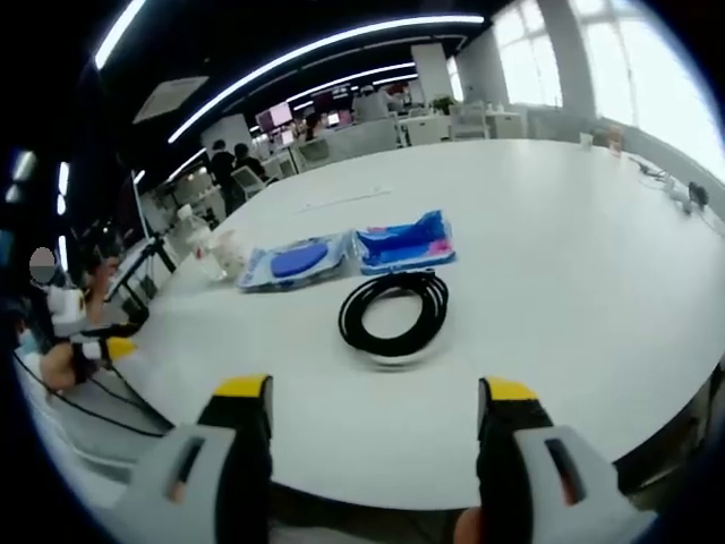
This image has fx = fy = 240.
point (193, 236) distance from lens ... 0.374 m
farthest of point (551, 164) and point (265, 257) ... point (551, 164)
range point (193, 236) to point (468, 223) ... 0.519 m
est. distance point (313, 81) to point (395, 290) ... 5.720 m
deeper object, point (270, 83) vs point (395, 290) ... point (270, 83)
